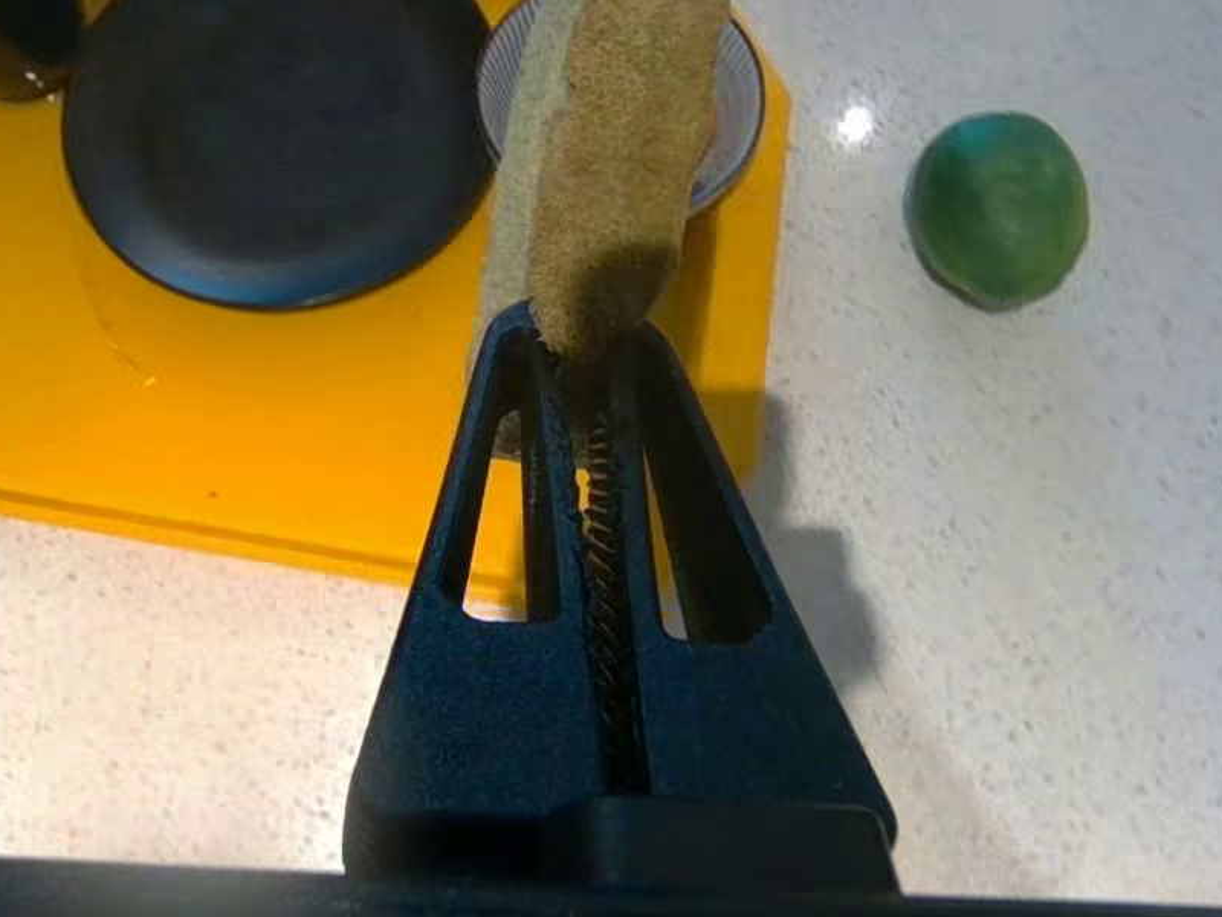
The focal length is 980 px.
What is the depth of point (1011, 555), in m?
0.41
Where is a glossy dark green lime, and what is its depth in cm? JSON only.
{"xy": [995, 208], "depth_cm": 39.5}
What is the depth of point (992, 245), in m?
0.40
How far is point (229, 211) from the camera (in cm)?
45.2
